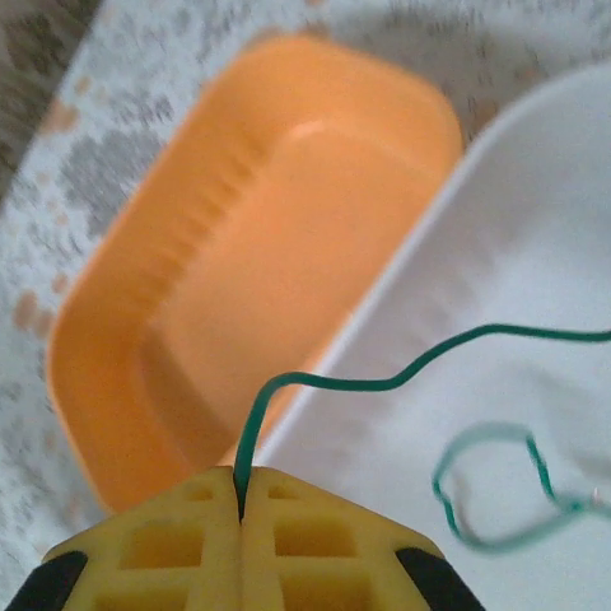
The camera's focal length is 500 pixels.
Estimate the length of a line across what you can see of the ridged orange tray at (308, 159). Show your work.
Physical size ≈ 24.2 cm
Edge pixels: (87, 476), (377, 60)
Size in pixels = √((377 − 87)² + (476 − 60)²) = 507 px
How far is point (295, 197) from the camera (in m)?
0.300
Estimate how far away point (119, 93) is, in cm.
46.3
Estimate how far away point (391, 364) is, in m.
0.209
